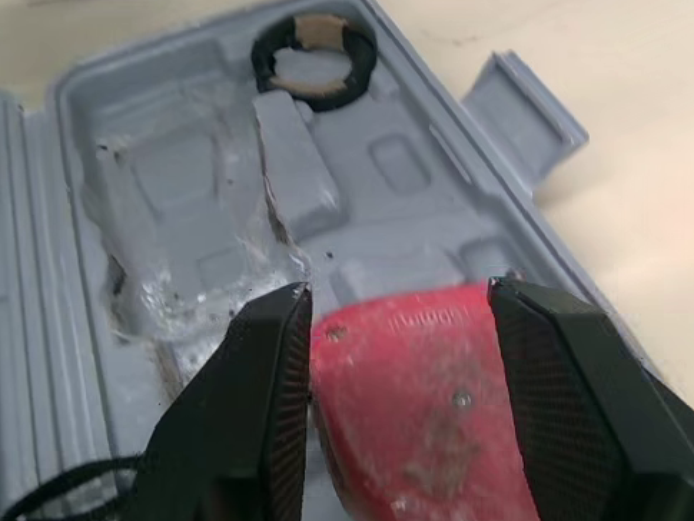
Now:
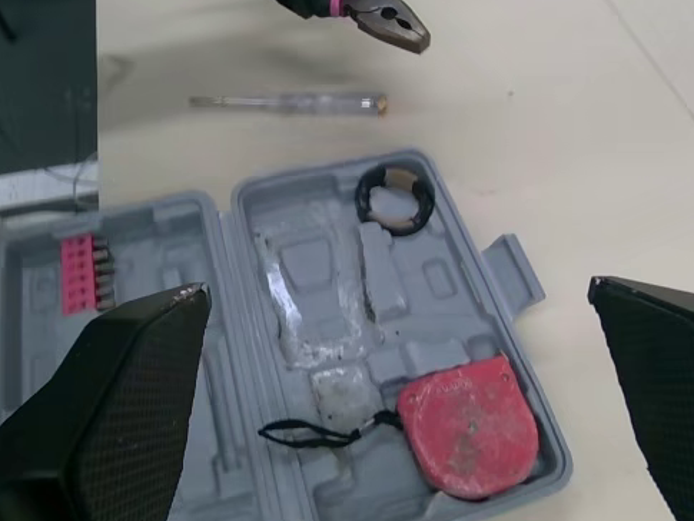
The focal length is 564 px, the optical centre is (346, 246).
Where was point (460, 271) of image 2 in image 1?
[431, 142]
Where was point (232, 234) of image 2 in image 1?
[52, 146]
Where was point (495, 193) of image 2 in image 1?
[479, 34]
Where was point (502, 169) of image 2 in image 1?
[486, 1]
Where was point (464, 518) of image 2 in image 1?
out of view
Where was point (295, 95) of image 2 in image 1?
out of view
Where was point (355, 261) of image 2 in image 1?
[256, 157]
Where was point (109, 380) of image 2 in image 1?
on the gripper
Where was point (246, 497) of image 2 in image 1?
out of view
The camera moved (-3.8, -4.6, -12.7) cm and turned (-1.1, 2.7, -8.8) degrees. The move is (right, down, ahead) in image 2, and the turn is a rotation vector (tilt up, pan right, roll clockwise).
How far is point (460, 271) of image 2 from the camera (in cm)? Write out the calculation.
Match in image 1: (431, 142)
Lens distortion: small
Corrected for the turn = (431, 142) rotated by (1.1, -2.7, 8.8) degrees = (420, 144)
Parallax in y = 144 - 271 = -127 px
Pixels from centre = 144 - 246 = -102 px
Depth = (focal length * move down - pixels from centre * move ahead) / parallax = (564 * (-4.6) - (-102) * (-12.7)) / (-127) = (-2594.4 - 1295.4) / (-127) = -3889.8 / (-127) = 30.6 cm
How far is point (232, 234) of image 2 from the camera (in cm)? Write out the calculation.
Match in image 1: (52, 146)
Lens distortion: small
Corrected for the turn = (52, 146) rotated by (1.1, -2.7, 8.8) degrees = (36, 85)
Parallax in x = 36 - 232 = -196 px
Pixels from centre = 36 - 346 = -310 px
Depth = (focal length * move right - pixels from centre * move ahead) / parallax = (564 * (-3.8) - (-310) * (-12.7)) / (-196) = (-2143.2 - 3937) / (-196) = -6080.2 / (-196) = 31.0 cm
